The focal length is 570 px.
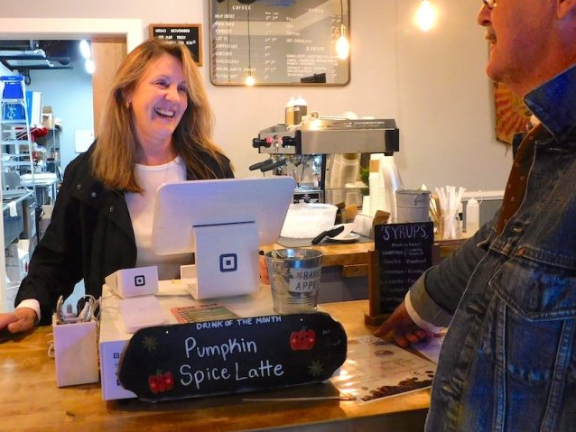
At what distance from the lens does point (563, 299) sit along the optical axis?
74 centimetres

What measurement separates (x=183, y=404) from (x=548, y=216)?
0.67 meters

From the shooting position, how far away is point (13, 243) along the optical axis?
685 cm

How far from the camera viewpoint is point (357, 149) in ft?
9.46

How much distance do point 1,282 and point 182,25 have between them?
7.24 feet

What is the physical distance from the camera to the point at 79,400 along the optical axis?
3.36 feet

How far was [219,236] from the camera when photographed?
1.23 meters

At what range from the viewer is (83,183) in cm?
183

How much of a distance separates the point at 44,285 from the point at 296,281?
0.92 meters

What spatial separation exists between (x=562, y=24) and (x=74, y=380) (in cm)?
101

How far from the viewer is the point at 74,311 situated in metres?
1.10

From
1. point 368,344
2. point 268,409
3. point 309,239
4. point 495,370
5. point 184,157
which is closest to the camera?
point 495,370

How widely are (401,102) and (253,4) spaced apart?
4.63ft

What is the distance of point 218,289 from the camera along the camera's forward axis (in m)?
1.24

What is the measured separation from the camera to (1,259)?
3.79 metres

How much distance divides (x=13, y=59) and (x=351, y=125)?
6328 mm

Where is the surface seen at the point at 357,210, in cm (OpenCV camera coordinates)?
(36, -3, 312)

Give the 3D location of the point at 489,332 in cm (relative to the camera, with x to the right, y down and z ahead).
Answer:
(27, 15, 80)

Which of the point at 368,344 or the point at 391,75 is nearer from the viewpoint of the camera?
the point at 368,344

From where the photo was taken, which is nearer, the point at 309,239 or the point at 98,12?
the point at 309,239

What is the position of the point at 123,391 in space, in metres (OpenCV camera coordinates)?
(-0.29, 0.30, 0.98)

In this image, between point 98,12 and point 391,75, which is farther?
point 391,75

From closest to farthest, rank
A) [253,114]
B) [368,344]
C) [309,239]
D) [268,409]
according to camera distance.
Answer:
[268,409], [368,344], [309,239], [253,114]
